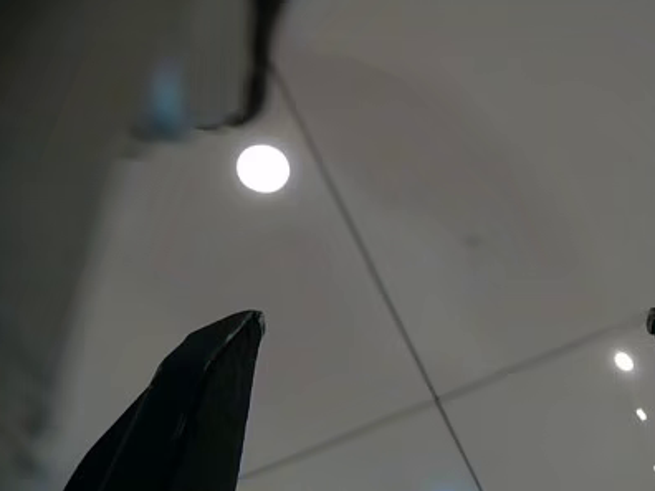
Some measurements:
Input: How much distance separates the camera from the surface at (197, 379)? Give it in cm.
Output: 8.7cm
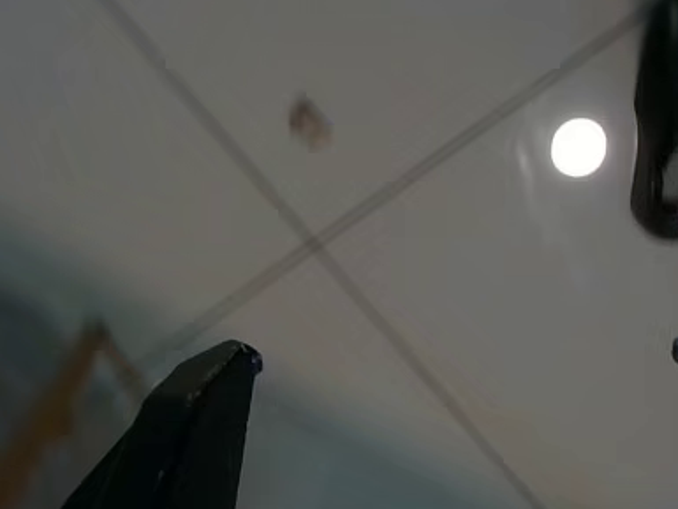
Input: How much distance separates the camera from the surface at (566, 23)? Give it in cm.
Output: 58.5cm
